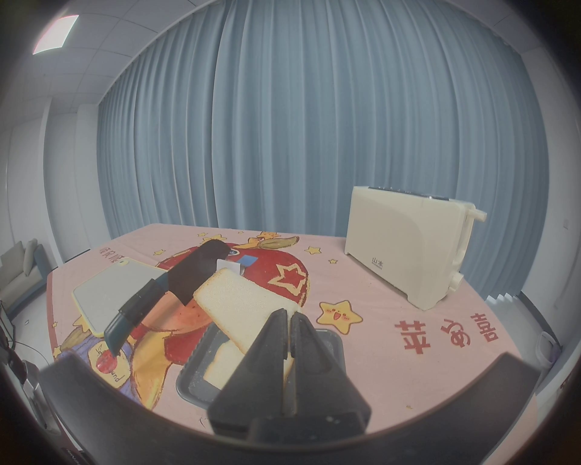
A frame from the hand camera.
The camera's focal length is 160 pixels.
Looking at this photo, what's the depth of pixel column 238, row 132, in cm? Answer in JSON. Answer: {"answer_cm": 85.2}
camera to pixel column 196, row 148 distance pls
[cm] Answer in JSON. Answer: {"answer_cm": 95.5}
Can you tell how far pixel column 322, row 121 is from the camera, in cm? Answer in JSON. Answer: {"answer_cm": 73.3}
